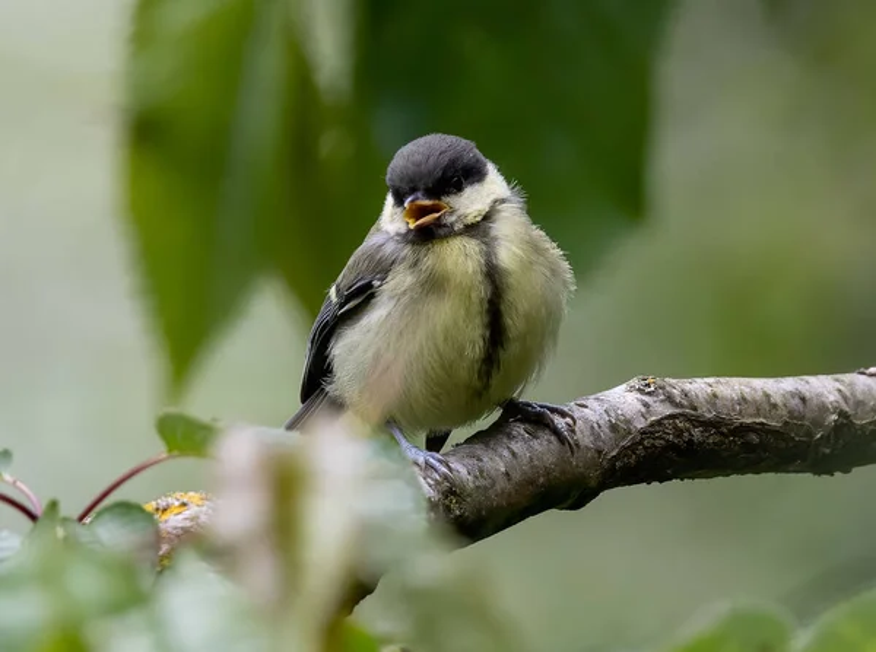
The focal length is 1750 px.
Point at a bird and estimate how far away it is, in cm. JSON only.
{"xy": [440, 305], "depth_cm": 41.9}
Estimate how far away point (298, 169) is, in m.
0.34
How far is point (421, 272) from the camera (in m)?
0.43
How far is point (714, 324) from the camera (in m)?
0.51
